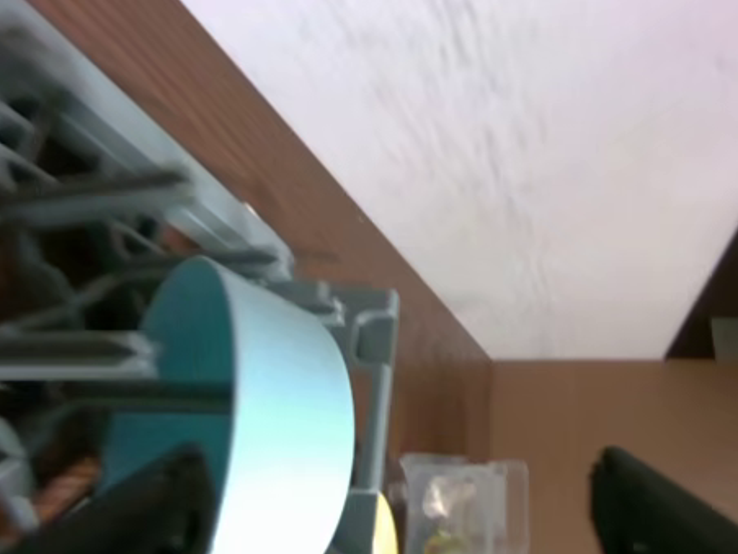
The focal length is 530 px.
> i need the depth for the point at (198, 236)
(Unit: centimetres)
28
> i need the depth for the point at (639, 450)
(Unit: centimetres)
100
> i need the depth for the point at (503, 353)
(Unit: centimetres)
109
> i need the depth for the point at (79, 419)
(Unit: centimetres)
22
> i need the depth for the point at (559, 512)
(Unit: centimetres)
100
